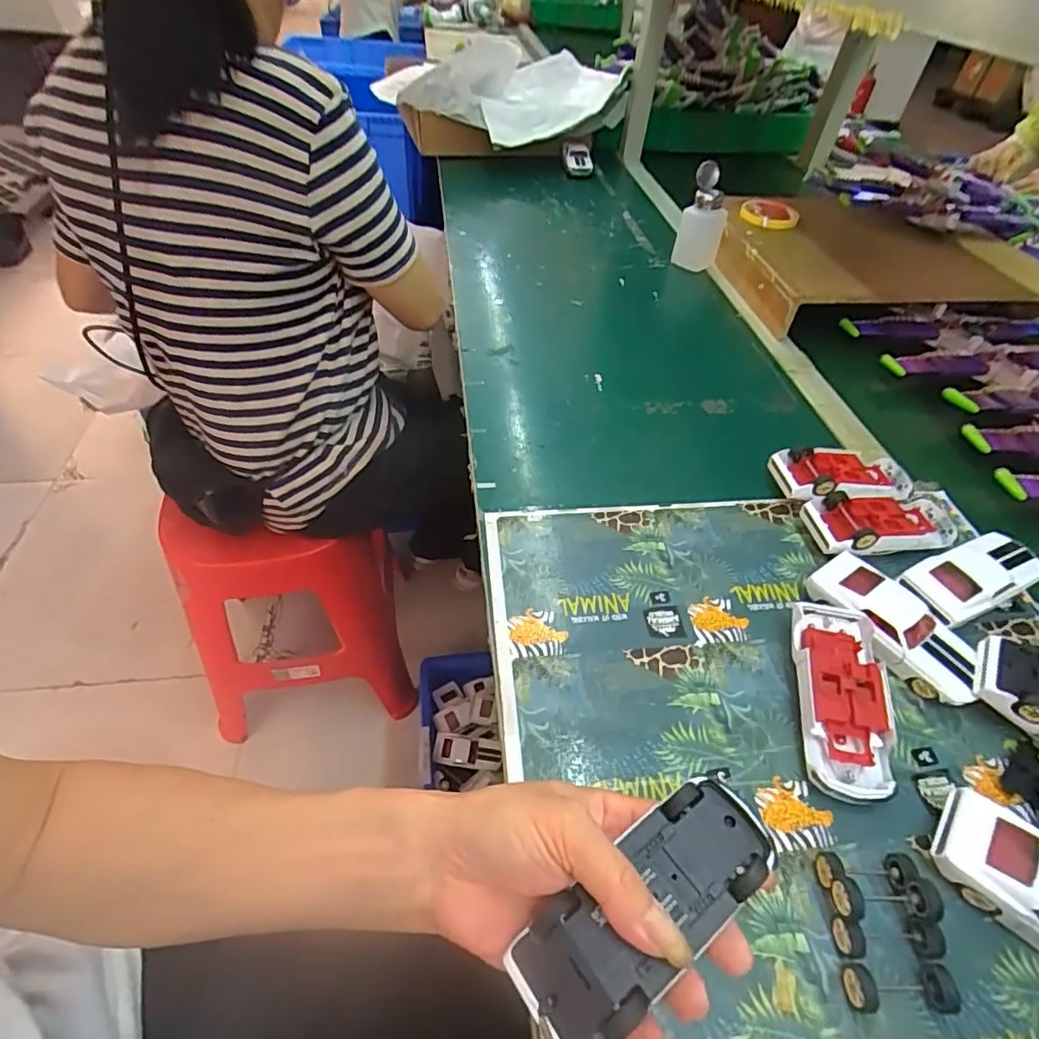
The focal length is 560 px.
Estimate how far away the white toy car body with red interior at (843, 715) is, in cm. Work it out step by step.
Edge pixels: (832, 606), (855, 803)
Physical size ≈ 13.6 cm
Size in the image = sqrt((855 - 832)^2 + (803 - 606)^2) = 198 px
Distance from the camera = focal length * physical size / size in the image = 560 * 13.6 / 198 = 38.5 cm
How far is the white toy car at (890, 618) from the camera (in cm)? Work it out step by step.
Edge pixels: (823, 564), (975, 700)
Physical size ≈ 15.5 cm
Size in the image = sqrt((975 - 823)^2 + (700 - 564)^2) = 204 px
Distance from the camera = focal length * physical size / size in the image = 560 * 15.5 / 204 = 42.5 cm
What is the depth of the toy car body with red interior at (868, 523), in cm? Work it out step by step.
Edge pixels: (803, 523), (953, 523)
Physical size ≈ 13.3 cm
Size in the image = 953 - 803 = 150 px
Distance from the camera = focal length * physical size / size in the image = 560 * 13.3 / 150 = 49.7 cm
